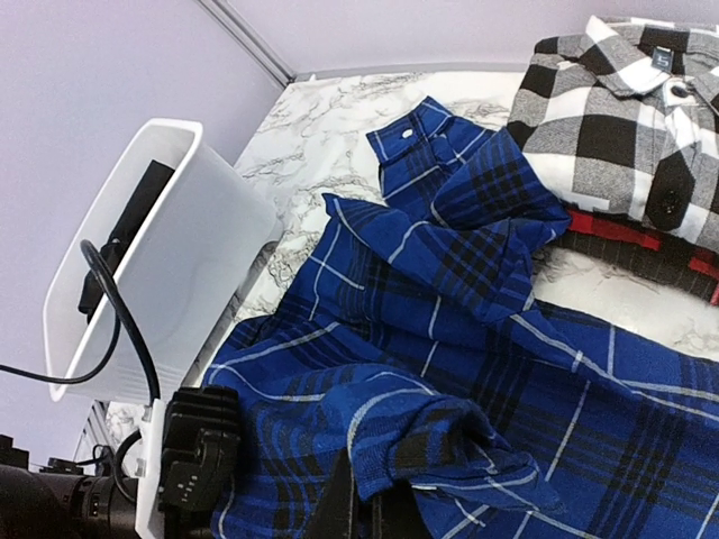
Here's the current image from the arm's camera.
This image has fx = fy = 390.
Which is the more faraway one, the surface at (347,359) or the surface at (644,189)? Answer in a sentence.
Seen from the camera, of the surface at (347,359) and the surface at (644,189) the further one is the surface at (347,359).
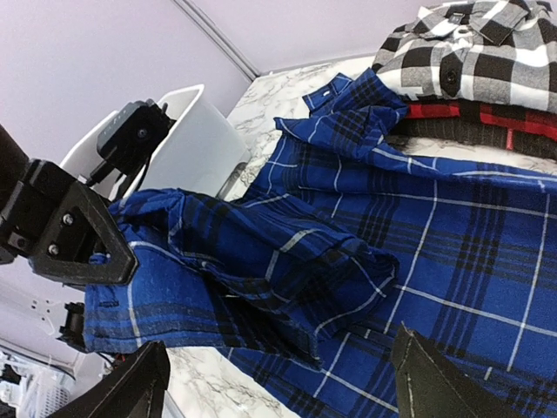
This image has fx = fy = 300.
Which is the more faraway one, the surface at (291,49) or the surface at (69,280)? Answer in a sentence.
Seen from the camera, of the surface at (291,49) and the surface at (69,280) the further one is the surface at (291,49).
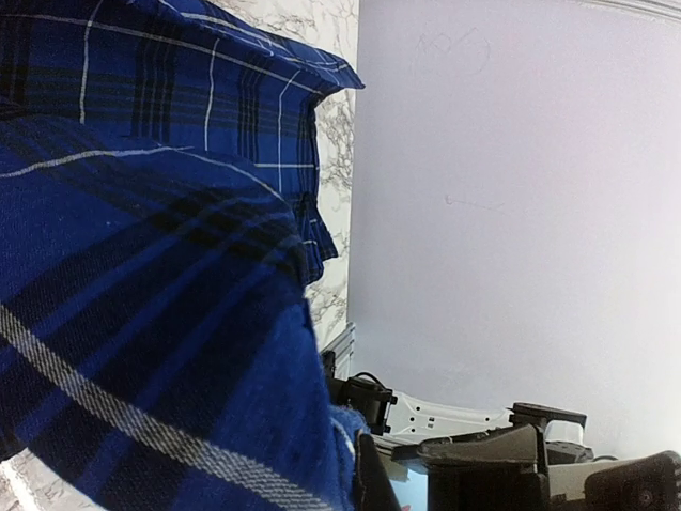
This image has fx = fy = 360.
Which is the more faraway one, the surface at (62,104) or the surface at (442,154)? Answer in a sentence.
Seen from the camera, of the surface at (62,104) and the surface at (442,154) the further one is the surface at (442,154).
